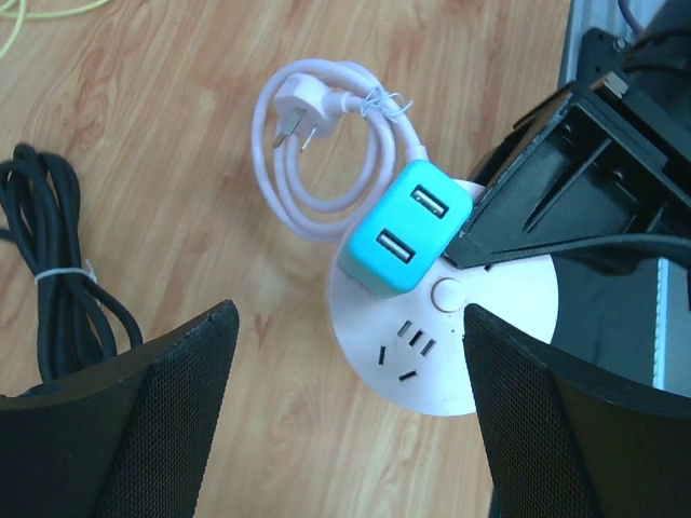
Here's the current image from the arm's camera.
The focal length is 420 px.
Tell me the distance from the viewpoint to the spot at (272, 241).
Approximately 31.3cm.
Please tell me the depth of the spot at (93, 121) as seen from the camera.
Approximately 29.7cm.
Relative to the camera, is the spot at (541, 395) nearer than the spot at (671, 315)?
Yes.
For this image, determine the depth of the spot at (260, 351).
Approximately 29.6cm.
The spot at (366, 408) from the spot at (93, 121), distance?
Approximately 28.4cm.
